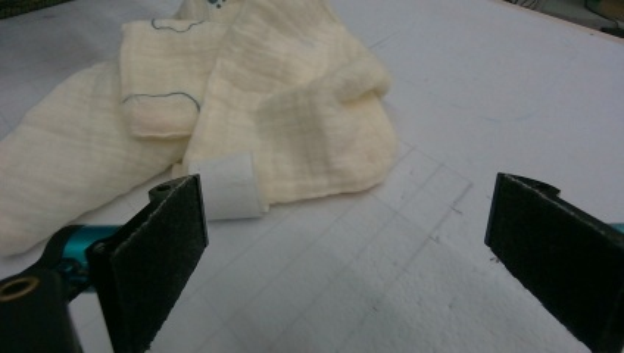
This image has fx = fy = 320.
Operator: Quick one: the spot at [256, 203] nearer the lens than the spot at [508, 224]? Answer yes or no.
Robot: no
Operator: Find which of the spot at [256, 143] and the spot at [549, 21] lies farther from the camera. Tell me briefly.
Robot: The spot at [549, 21] is the farther one.
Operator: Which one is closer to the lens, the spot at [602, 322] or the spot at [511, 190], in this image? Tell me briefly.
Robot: The spot at [602, 322] is closer to the camera.
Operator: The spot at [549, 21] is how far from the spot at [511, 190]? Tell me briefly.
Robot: Roughly 13.7 inches.
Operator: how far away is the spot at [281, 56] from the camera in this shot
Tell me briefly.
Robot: Roughly 6.9 inches from the viewpoint.
